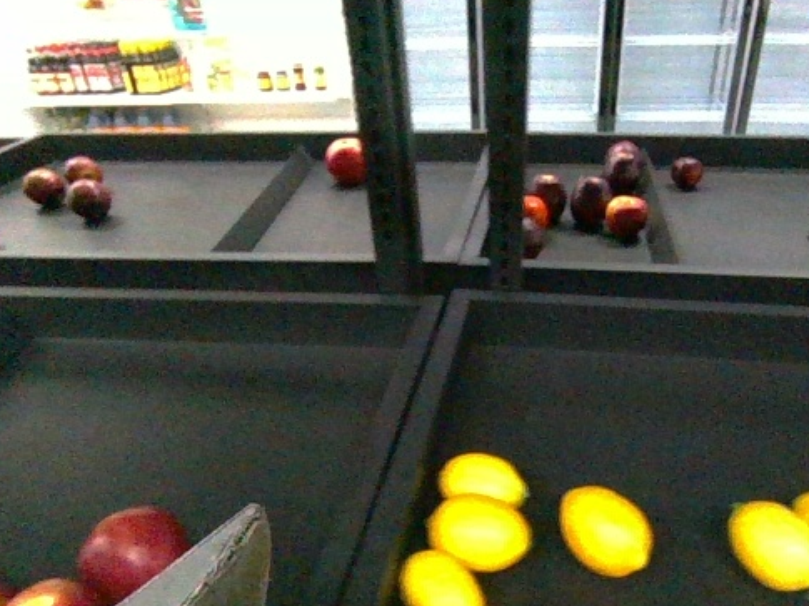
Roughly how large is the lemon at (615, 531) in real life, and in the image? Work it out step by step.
Actual size ~ 7.7 cm
Edge pixels: (562, 531), (651, 531)
Size in the image = 651 - 562 = 89 px
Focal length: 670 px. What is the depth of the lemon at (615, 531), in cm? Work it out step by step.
Depth = focal length * actual size / size in the image = 670 * 7.7 / 89 = 58.0 cm
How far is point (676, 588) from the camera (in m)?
0.563
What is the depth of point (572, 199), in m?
1.205
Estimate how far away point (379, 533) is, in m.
0.530
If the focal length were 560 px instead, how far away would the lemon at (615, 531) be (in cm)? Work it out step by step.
Depth = focal length * actual size / size in the image = 560 * 7.7 / 89 = 48.4 cm
